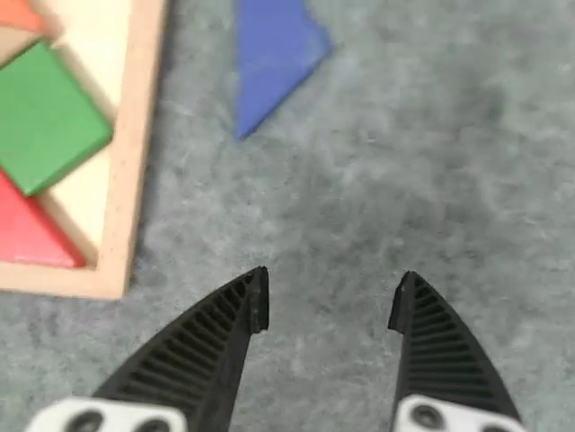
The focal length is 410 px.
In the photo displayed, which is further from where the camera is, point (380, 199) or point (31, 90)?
point (380, 199)

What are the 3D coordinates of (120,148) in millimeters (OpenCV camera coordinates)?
(-57, -22, 143)

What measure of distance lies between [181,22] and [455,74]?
0.358 feet

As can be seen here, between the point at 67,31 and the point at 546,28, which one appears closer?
the point at 67,31

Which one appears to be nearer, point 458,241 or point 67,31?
point 67,31

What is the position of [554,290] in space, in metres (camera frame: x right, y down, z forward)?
(0.119, 0.034, 0.180)

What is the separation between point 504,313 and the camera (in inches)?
7.00

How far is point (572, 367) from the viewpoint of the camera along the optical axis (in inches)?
7.25

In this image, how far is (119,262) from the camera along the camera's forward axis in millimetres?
146

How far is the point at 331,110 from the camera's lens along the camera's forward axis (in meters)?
0.16

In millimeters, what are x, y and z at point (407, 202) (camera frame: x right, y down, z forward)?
(51, -4, 168)

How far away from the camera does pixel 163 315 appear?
0.16 metres

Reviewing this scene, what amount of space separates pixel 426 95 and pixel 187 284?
122mm

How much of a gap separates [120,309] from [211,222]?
48 mm

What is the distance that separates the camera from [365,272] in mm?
168

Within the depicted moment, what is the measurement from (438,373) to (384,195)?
0.09 meters

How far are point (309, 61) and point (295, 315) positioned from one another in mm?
99

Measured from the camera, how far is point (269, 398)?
0.541 ft

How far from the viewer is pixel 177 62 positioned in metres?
0.15

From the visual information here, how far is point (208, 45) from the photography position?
15.4 cm

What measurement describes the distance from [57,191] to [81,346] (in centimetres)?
6.0
